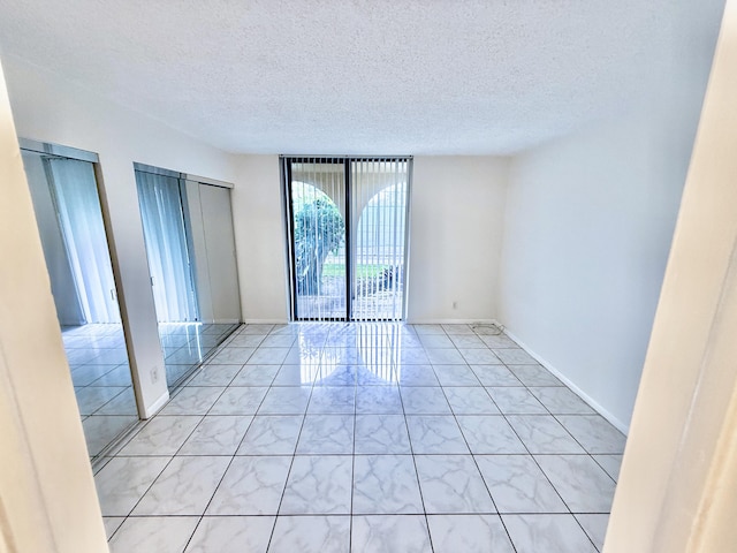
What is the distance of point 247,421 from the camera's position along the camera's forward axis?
7.28 feet

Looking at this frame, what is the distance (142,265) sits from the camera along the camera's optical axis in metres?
2.16

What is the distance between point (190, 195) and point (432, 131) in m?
2.42

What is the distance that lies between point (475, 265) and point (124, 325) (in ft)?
12.5

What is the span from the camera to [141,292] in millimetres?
2150

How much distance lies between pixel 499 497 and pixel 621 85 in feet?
8.16

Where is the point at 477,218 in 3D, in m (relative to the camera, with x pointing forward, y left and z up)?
(3.96, -1.47, 0.79)

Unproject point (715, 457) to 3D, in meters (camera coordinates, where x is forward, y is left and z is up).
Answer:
(0.38, -0.45, -0.24)

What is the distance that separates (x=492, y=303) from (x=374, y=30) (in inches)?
146

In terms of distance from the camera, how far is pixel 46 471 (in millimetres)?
420

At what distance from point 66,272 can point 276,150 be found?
2.31 m

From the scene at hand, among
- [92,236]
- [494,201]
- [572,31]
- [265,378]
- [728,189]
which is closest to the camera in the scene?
[728,189]

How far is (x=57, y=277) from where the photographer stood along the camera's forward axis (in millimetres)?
1917

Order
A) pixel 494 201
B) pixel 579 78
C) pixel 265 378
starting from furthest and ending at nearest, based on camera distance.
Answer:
pixel 494 201
pixel 265 378
pixel 579 78

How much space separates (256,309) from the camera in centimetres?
415

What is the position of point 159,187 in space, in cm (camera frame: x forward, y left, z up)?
(249, 178, 76)

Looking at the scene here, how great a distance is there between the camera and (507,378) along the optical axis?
2.82 meters

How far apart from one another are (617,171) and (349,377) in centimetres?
273

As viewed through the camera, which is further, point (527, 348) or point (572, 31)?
point (527, 348)

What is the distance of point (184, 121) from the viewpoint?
7.86 ft

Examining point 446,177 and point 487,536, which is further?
point 446,177

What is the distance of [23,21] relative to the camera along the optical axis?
1.18 meters
